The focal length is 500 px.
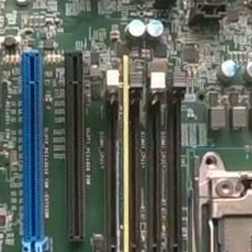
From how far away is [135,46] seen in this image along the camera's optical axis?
0.829 feet

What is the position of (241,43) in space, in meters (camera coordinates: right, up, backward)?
(0.057, 0.041, -0.258)

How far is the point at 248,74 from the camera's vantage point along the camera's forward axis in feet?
0.818

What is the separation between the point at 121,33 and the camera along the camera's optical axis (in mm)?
253

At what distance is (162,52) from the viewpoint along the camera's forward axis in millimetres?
254

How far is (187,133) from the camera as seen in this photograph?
25.2cm

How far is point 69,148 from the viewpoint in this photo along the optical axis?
0.242m

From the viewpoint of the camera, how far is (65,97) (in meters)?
0.242

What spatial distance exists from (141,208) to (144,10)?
9.8cm

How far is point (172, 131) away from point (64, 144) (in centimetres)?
5.4

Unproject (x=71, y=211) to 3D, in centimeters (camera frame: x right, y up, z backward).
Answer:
(-2.6, -4.1, -23.7)

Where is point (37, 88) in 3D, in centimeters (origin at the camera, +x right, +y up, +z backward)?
(-4.2, 1.8, -23.6)

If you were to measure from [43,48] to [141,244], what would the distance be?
0.108m

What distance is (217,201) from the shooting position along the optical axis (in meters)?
0.246

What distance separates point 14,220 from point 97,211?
0.041 metres

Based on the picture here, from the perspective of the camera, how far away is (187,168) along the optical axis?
0.251 meters
